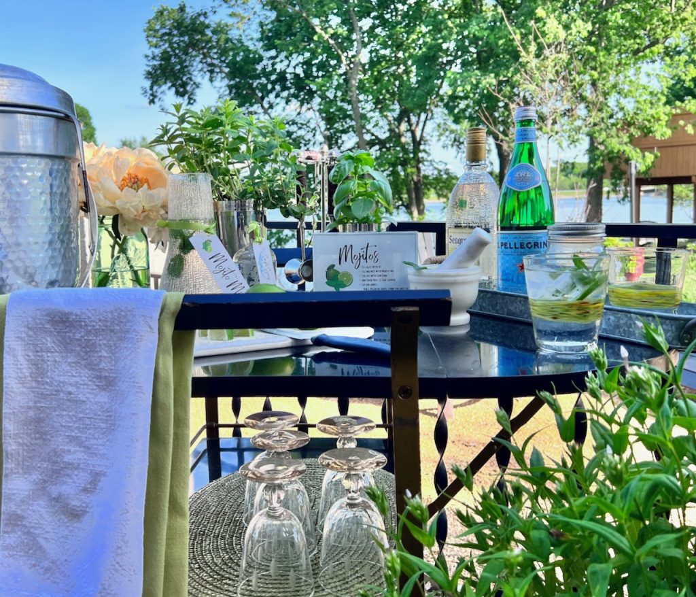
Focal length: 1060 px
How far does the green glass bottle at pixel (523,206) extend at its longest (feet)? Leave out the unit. 1
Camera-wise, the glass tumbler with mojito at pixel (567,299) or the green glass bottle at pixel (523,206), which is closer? glass tumbler with mojito
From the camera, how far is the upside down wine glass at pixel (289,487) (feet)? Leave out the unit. 4
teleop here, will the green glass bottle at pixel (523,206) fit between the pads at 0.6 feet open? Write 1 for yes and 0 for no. 1
